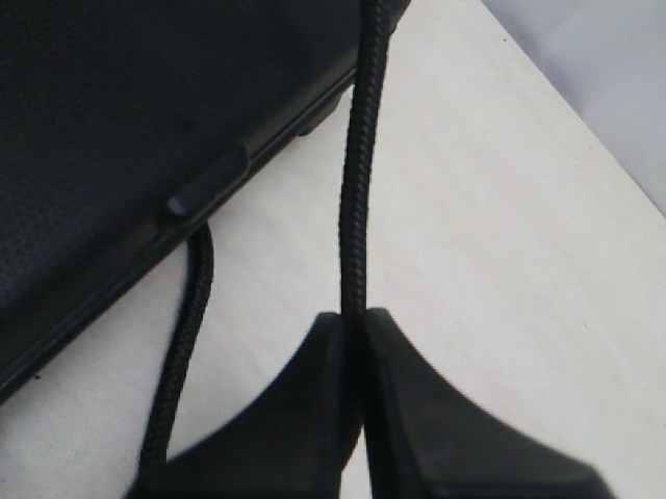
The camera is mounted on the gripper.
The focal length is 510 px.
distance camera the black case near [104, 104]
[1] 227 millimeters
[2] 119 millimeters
2
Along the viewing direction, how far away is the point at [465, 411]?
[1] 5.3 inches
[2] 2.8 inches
2
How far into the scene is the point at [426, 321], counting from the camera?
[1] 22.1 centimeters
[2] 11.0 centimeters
1
